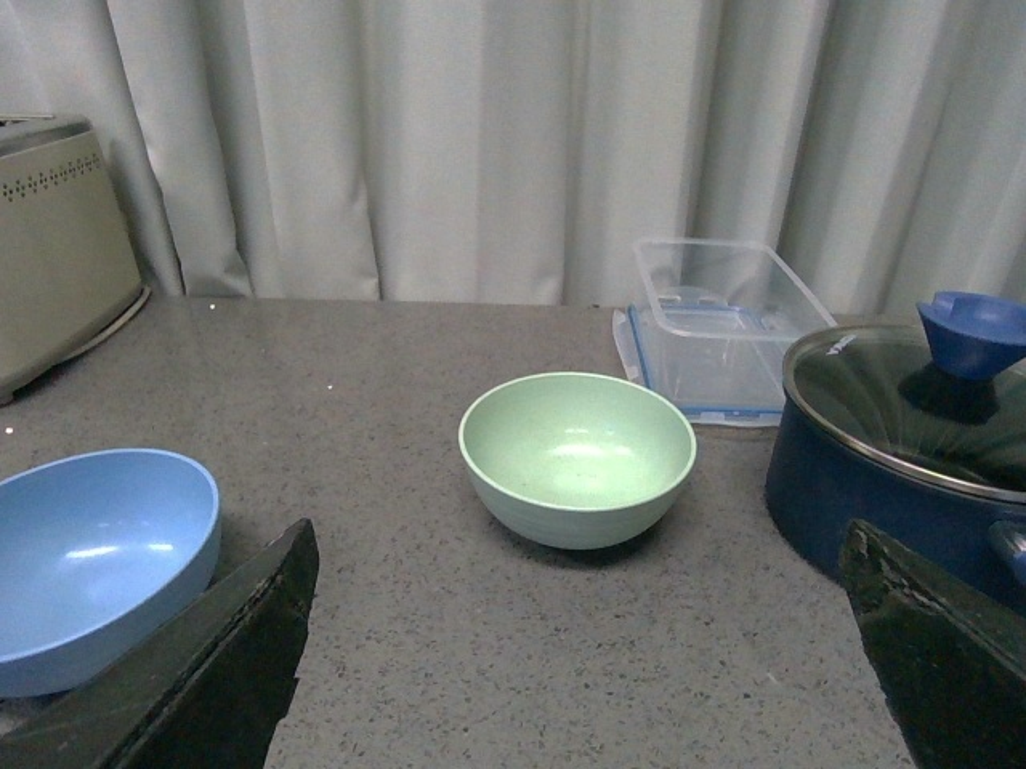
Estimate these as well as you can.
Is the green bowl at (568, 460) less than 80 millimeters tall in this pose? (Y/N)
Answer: Y
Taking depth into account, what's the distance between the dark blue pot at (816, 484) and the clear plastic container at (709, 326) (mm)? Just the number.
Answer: 333
